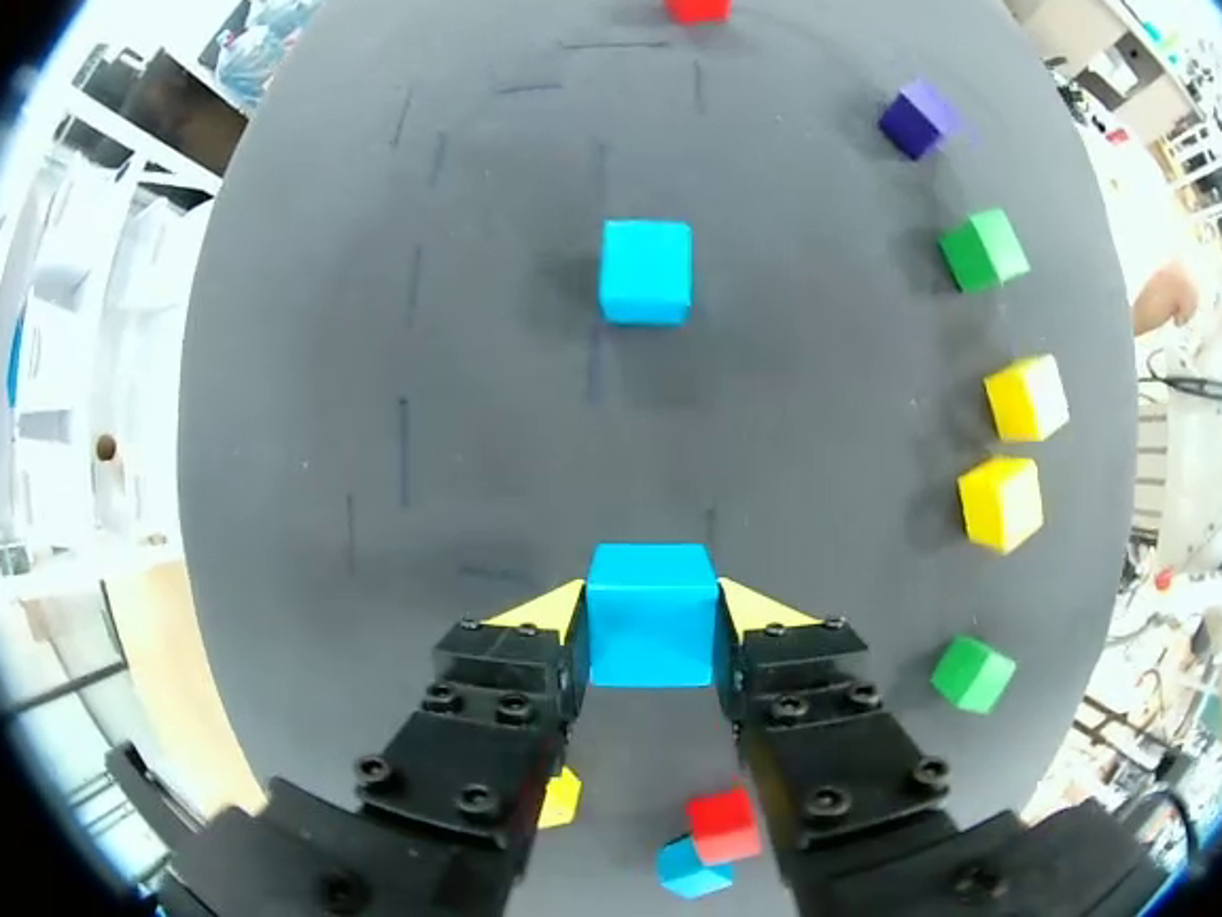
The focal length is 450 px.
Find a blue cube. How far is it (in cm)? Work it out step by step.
Pixel: (646, 253)
Edges: (601, 273), (690, 273)
Size in pixels = 690 − 601 = 89 px
Physical size ≈ 3.0 cm
Distance from the camera = focal length × physical size ÷ size in pixels = 450 × 3.0 ÷ 89 = 15.2 cm
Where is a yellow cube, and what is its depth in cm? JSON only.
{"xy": [1000, 491], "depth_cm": 14.3}
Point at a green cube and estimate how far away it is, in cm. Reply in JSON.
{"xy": [981, 249], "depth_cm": 15.0}
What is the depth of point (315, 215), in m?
0.178
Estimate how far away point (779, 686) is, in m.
0.064
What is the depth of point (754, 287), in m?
0.176
